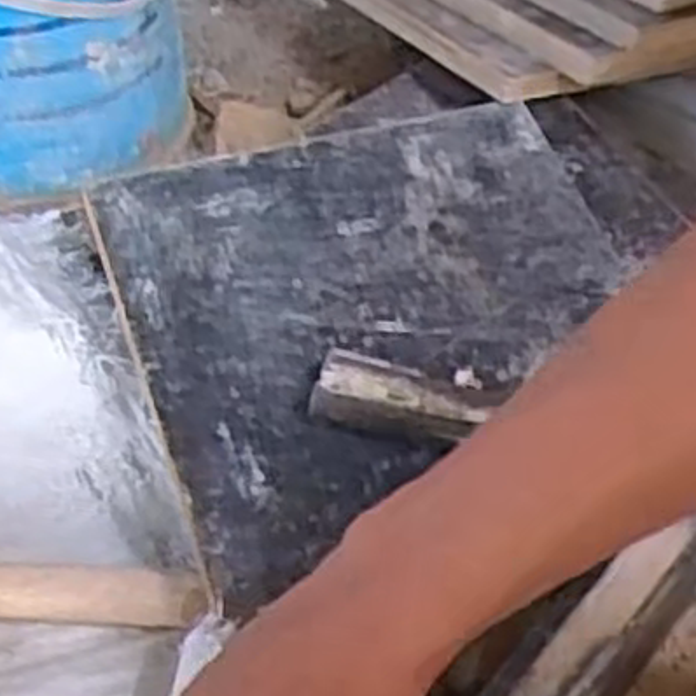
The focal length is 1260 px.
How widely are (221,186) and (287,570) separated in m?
0.209

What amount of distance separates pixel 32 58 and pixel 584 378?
40.6 centimetres

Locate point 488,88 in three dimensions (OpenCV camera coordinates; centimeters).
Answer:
(7.8, -14.4, 69.5)

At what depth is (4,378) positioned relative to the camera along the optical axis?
2.072 feet

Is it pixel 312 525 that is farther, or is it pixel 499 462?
pixel 312 525

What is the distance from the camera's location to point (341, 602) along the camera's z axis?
1.300ft

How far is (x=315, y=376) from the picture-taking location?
578mm

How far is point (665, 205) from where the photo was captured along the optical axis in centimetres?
69.1

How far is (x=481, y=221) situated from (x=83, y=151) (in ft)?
0.741

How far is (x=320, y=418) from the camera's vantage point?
55.7 centimetres

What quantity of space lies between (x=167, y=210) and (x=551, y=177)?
0.671ft

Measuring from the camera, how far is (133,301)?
0.590 m

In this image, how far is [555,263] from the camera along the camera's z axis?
0.632 meters

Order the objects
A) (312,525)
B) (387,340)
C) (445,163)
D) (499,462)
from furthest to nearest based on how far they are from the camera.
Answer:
(445,163), (387,340), (312,525), (499,462)

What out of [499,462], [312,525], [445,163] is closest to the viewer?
[499,462]

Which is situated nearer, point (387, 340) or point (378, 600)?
point (378, 600)

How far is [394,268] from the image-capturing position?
0.617 m

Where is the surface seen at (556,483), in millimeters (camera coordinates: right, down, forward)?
(57, 37, 350)

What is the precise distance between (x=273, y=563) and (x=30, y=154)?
296 mm

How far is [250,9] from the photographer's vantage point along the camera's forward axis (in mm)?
855

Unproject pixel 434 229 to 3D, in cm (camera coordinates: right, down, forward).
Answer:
(4.3, -5.9, 63.3)

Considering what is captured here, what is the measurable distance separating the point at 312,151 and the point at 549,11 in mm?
172

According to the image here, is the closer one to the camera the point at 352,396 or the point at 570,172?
the point at 352,396
